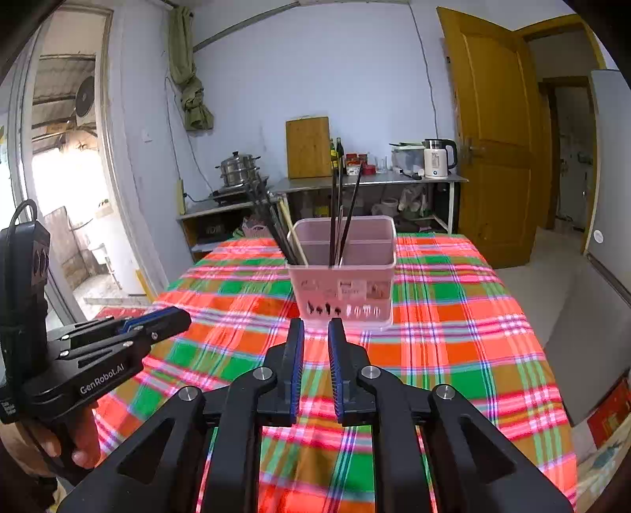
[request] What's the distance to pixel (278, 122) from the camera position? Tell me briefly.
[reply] The photo places pixel (278, 122) at a depth of 1.56 meters.
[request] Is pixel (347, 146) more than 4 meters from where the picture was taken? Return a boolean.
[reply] False
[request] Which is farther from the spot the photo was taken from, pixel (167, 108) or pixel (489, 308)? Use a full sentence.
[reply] When pixel (167, 108) and pixel (489, 308) are compared by camera distance, the farther is pixel (167, 108).
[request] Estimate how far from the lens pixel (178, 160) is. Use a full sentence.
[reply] In this image, the depth of pixel (178, 160) is roughly 1.36 meters.
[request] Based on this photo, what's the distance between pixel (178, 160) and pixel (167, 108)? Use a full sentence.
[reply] Measured in 3D, the distance from pixel (178, 160) to pixel (167, 108) is 0.40 meters.
